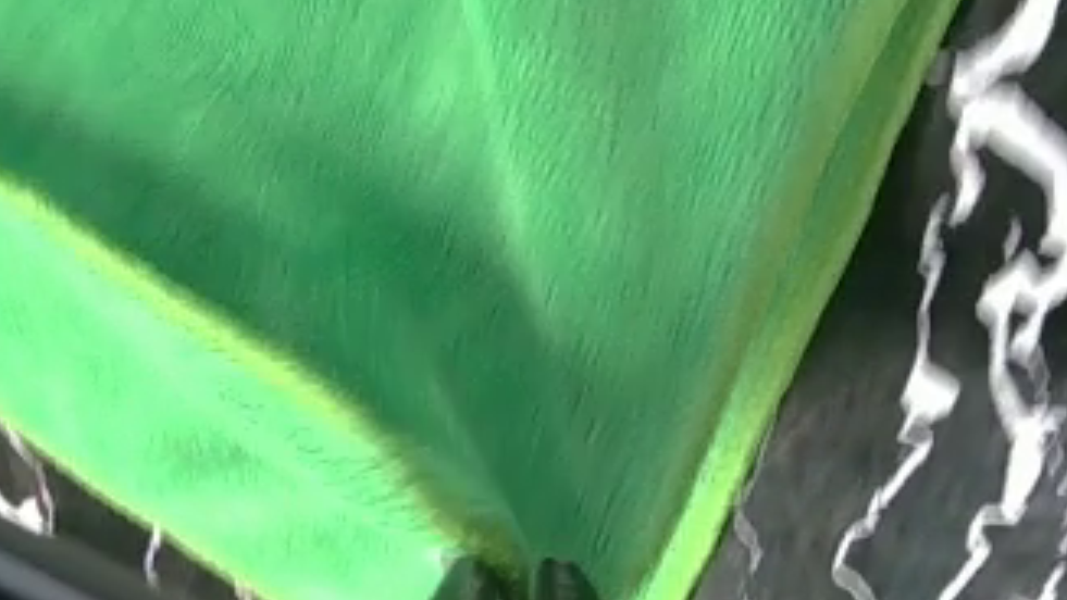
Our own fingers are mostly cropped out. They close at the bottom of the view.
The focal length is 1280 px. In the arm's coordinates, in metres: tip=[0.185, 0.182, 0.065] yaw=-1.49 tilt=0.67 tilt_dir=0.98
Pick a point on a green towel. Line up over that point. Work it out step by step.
Green towel: pixel (334, 60)
Going straight down, the gripper lands at: (703, 414)
Error right in the image ≈ -0.064 m
Error up in the image ≈ 0.045 m
Image right, in the arm's axes = (cos(yaw), sin(yaw)) = (cos(-1.49), sin(-1.49)) = (0.081, -0.997)
Image up, in the arm's axes = (-sin(yaw), cos(yaw)) = (0.997, 0.081)
Move = error right × image right + error up × image up = -0.064 × (0.081, -0.997) + 0.045 × (0.997, 0.081) = (0.040, 0.067) m
Target = tip + move = (0.185, 0.182) + (0.040, 0.067) = (0.225, 0.249) m
Distance to move = √(0.040² + 0.067²) = 0.078 m
Lined up before the move (within 0.02 m)? 0.078 ≥ 0.02, so no
